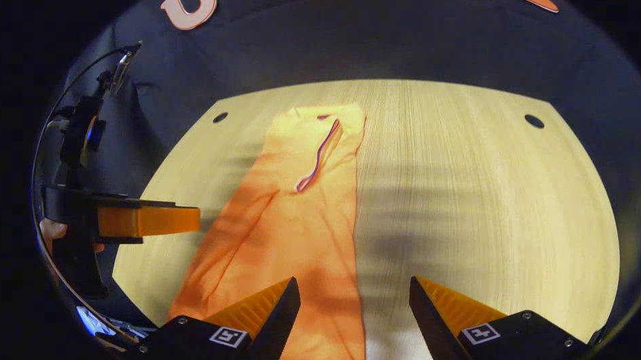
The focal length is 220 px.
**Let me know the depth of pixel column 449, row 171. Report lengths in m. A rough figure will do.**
0.29 m

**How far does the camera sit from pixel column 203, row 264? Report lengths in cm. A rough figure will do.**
26 cm

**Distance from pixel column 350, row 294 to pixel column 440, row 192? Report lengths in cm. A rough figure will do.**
20 cm

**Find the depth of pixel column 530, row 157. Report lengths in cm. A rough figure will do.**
25 cm

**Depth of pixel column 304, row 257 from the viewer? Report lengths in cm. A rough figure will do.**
25 cm

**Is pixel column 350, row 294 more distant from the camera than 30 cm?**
No

